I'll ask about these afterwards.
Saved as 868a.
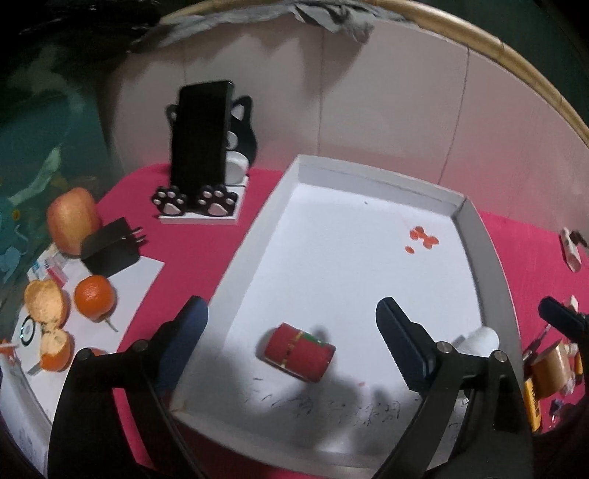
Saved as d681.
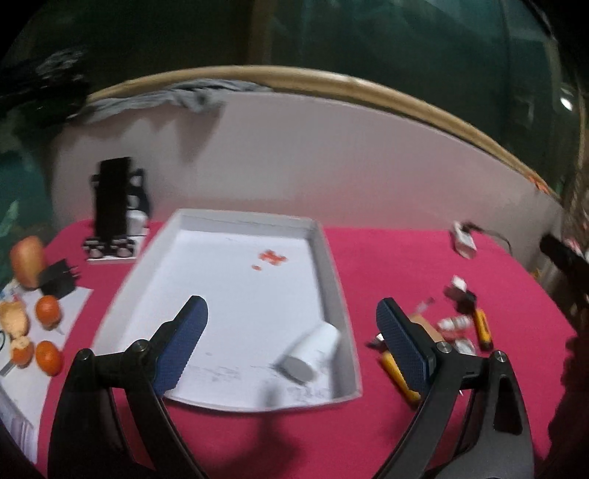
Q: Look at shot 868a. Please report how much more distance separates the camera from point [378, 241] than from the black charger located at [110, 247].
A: Approximately 2.3 inches
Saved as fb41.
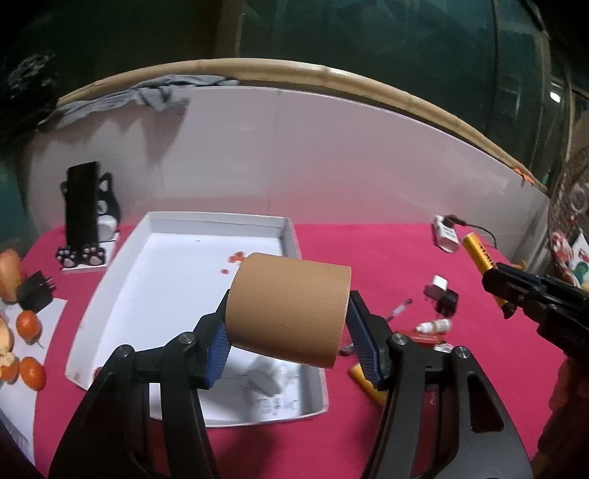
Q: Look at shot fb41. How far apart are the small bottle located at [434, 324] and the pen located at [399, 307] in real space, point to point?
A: Approximately 2.4 inches
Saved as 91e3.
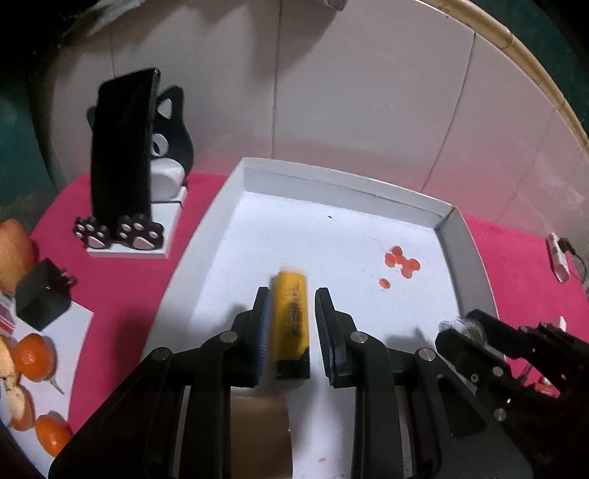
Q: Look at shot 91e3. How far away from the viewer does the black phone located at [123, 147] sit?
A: Approximately 5.8 inches
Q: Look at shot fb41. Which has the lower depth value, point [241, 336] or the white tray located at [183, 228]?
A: Point [241, 336]
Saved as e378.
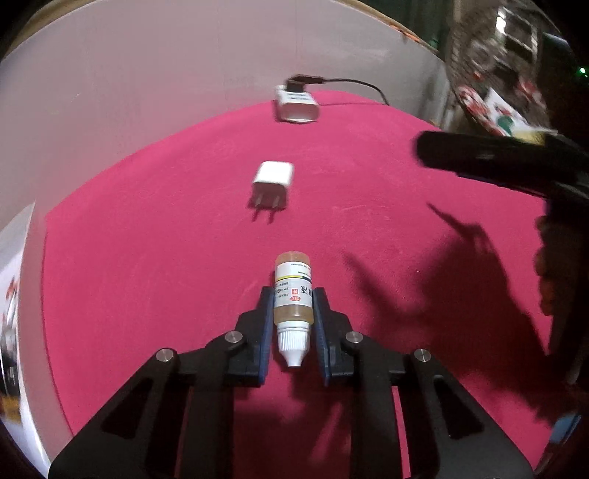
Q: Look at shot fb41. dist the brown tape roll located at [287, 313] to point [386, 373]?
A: Approximately 1.7 inches
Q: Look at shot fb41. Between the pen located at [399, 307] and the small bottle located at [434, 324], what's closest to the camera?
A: The small bottle
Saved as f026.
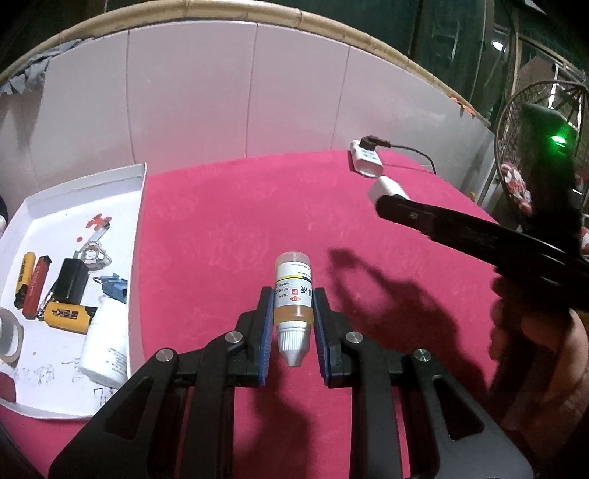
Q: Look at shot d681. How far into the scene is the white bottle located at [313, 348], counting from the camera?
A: Approximately 7.6 inches
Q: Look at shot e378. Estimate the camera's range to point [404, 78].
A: Approximately 26.7 inches
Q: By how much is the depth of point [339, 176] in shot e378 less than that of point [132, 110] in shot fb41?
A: 1.8 inches
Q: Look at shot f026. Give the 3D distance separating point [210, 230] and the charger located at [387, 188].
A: Approximately 7.1 inches
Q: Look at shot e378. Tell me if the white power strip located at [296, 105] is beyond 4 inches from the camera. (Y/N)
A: Y
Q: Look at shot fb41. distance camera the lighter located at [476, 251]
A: Approximately 5.4 inches
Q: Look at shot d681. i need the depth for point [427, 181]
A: Approximately 17.3 inches
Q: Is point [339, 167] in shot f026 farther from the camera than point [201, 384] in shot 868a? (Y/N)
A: Y
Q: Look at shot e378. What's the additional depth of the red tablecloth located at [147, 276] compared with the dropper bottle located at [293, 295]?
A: Approximately 0.8 inches
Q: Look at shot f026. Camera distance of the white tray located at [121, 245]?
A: Approximately 7.7 inches
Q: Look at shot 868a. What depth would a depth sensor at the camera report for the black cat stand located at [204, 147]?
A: Approximately 9.1 inches
